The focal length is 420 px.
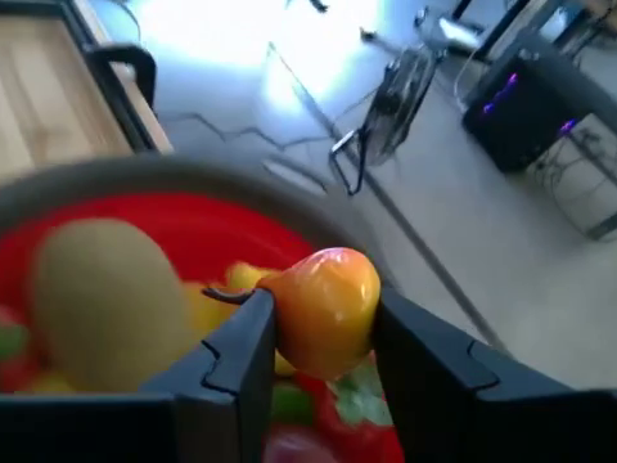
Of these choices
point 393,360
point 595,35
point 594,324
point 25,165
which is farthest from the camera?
point 595,35

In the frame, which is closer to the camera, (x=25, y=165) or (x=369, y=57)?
(x=25, y=165)

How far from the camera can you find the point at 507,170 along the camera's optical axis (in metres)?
2.431

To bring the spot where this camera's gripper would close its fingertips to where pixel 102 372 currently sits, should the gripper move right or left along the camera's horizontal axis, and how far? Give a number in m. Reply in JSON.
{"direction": "left", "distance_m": 0.070}

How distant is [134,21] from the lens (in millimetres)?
1893

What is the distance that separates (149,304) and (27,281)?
1.92 inches

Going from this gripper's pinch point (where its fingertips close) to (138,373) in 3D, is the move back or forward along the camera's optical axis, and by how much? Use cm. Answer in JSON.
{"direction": "forward", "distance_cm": 1.8}

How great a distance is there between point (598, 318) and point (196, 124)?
1.992 meters

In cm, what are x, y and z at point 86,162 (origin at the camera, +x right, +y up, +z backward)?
(-8.8, 2.7, -16.0)

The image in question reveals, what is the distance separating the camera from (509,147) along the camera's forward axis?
239.5cm

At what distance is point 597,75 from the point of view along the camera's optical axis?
2.291 m

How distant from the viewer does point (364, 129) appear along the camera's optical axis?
168.2cm

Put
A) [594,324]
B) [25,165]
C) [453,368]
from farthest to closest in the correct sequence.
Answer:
[594,324], [25,165], [453,368]

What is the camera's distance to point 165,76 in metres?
1.811

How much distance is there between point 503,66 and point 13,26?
2542 millimetres

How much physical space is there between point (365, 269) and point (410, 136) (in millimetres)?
2281

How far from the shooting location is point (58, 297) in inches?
5.13

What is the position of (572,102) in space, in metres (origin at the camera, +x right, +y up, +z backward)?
(1.306, 0.641, -2.106)

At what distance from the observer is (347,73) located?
2412 mm

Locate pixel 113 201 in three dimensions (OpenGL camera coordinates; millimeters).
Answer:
(-81, 12, -168)

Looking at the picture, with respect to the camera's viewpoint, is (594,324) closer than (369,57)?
Yes

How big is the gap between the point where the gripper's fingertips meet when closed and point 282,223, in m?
0.089

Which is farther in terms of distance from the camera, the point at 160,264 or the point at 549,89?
the point at 549,89

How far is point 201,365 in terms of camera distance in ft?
0.212

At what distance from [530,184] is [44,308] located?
2.695 meters

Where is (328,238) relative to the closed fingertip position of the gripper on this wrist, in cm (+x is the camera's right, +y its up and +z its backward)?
(0.3, 1.5, -8.2)
